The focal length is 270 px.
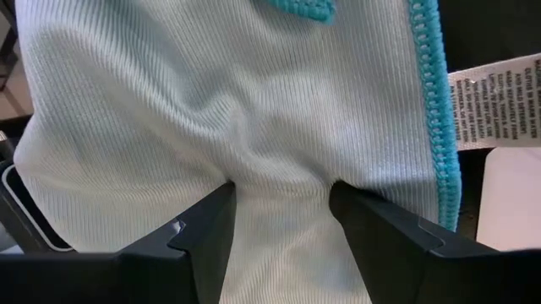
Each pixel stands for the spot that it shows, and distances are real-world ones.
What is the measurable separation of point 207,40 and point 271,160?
4.6 cm

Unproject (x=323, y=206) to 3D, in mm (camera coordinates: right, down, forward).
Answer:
(20, 21, 103)

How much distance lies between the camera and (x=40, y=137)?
0.328ft

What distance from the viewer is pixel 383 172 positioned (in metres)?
0.09

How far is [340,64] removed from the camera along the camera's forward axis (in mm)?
89

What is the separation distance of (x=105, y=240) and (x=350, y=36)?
128mm

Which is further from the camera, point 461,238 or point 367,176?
point 367,176

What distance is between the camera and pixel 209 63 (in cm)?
9.4

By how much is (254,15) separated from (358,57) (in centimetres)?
3.6

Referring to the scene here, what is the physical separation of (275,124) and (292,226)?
0.135 ft

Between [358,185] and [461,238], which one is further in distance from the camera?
[358,185]

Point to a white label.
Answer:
(497, 100)

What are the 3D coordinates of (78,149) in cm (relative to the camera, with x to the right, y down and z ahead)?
(-7.3, 0.0, 10.4)

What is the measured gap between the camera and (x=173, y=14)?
0.297 feet

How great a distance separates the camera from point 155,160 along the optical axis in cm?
10.6

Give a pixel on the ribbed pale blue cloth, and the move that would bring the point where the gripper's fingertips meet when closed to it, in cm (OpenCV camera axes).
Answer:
(211, 110), offset (-3.1, -3.2, -1.2)

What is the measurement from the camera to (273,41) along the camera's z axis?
0.294 ft

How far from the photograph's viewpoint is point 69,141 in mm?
102

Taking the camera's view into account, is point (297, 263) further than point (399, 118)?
Yes
